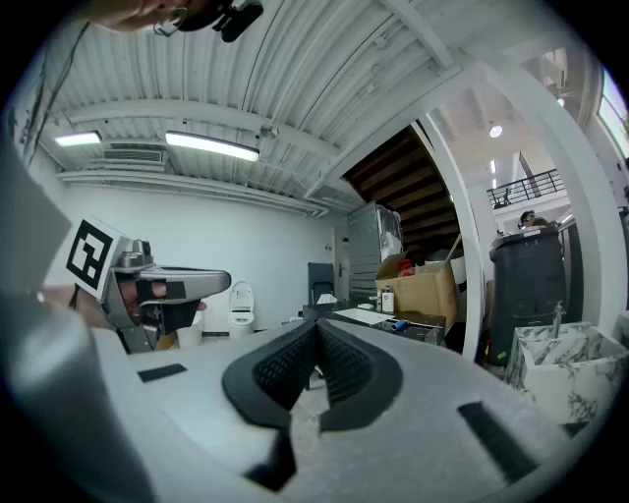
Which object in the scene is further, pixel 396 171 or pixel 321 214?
pixel 321 214

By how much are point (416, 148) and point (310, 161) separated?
155.3cm

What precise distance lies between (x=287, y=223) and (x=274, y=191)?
74.5cm

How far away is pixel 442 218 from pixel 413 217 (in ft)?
1.610

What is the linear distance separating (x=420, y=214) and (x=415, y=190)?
41.9 cm

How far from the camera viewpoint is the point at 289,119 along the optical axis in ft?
4.776

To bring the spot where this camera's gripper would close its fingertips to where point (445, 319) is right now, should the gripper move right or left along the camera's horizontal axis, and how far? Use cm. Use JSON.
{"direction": "right", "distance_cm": 81.6}

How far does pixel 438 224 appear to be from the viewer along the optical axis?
2041 millimetres

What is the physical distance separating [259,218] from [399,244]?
8.104ft

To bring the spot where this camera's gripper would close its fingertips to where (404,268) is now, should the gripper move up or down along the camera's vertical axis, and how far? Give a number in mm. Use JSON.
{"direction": "down", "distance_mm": 121}

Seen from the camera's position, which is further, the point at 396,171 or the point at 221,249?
the point at 221,249

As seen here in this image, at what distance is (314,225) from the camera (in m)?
3.447

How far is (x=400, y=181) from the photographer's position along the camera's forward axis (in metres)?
1.941

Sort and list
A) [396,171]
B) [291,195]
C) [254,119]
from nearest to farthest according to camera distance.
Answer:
[254,119], [396,171], [291,195]

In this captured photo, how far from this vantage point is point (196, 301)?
0.519 ft

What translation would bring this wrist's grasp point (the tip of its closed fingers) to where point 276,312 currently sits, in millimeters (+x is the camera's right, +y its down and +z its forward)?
(-736, 1187, 2510)

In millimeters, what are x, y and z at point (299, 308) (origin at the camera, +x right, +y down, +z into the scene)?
(-337, 1248, 2858)

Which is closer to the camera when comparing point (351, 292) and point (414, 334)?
point (414, 334)

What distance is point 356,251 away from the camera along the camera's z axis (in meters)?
1.794

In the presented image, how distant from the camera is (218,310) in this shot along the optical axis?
212.3cm

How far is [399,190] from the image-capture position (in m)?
1.987

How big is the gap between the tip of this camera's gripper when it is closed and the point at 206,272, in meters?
0.143

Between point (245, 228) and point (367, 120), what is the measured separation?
100.91 inches

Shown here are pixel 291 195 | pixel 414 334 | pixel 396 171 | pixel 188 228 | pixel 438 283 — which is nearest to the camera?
pixel 414 334

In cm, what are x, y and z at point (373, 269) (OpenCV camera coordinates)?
(63.3, 24.2, 154.3)

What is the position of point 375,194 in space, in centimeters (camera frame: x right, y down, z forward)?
(102.4, -91.4, 234.5)

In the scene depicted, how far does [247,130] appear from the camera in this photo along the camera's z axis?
60.10 inches
